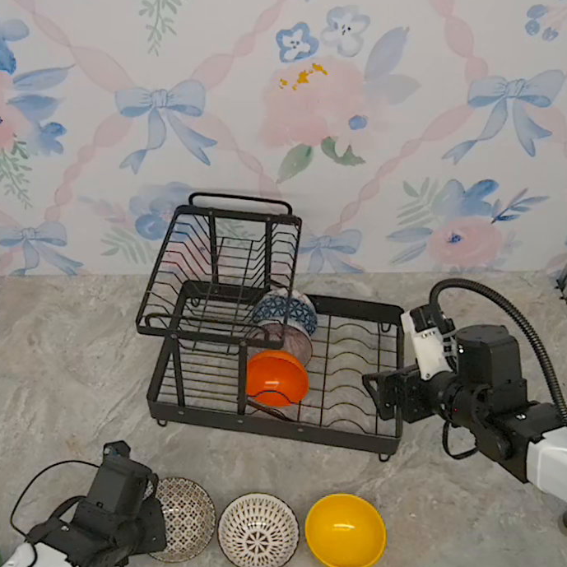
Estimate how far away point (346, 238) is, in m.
1.190
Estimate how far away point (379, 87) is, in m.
0.964
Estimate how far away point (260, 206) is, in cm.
97.7
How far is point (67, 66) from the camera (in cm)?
93.7
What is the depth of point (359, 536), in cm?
87.3
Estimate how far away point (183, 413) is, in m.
0.969
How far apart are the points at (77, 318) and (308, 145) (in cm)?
53.0
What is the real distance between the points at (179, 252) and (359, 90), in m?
0.384
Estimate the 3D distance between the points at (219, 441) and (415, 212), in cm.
56.3
